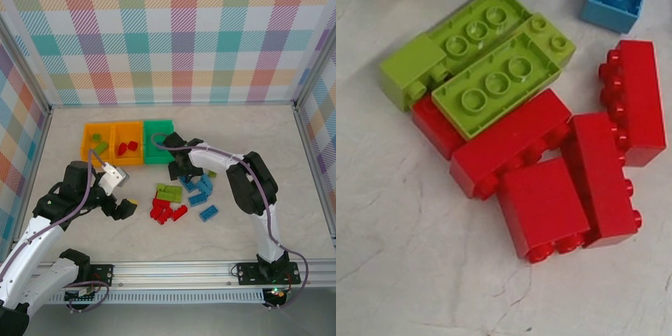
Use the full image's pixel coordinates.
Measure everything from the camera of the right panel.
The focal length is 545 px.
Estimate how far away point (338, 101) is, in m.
0.304
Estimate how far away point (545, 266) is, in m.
0.279
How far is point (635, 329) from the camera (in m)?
0.271
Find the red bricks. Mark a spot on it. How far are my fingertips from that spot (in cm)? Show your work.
Where the fingertips would meet: pixel (484, 325), depth ≈ 9.3 cm
Red bricks: pixel (571, 159), depth ≈ 27.8 cm
Ahead = object depth − fingertip depth = 27.8 − 9.3 = 18.5 cm
Right of the fingertips ≈ 4.6 cm
Down from the fingertips ≈ -1.5 cm
Straight-line distance = √(ahead² + right² + down²) = √(18.5² + 4.6² + (-1.5)²) = 19.1 cm
